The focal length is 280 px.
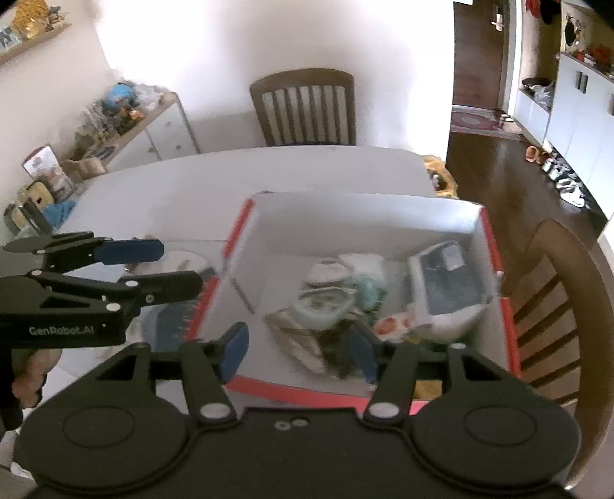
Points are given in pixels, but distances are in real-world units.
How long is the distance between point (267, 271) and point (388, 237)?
0.557 feet

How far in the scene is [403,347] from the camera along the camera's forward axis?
0.296ft

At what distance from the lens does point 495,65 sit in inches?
69.36

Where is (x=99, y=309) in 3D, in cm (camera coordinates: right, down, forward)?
(-9.2, 2.2, 10.6)

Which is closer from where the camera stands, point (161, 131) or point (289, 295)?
point (289, 295)

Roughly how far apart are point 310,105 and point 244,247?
106.0 centimetres

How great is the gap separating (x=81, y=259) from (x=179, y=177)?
1.723ft

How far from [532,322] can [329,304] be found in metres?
1.183

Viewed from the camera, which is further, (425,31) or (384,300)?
(425,31)

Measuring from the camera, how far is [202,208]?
529 millimetres

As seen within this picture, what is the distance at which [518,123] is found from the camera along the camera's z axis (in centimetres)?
188.2

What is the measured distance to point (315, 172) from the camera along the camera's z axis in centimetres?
53.6

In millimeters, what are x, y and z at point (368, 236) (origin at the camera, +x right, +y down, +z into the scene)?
(85, -31, 348)

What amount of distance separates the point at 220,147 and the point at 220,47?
54.7 centimetres

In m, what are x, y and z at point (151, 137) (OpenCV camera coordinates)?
(-0.641, -0.535, 1.026)

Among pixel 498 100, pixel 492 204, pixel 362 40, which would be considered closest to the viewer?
pixel 362 40

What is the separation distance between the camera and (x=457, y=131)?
1990mm

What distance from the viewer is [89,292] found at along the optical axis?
0.114 meters

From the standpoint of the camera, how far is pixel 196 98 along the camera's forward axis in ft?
3.847

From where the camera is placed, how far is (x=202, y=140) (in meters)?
1.360

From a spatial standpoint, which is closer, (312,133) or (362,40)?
(362,40)

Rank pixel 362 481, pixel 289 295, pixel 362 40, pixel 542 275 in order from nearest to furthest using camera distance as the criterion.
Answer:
pixel 362 481
pixel 289 295
pixel 362 40
pixel 542 275

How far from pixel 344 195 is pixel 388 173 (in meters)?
0.242
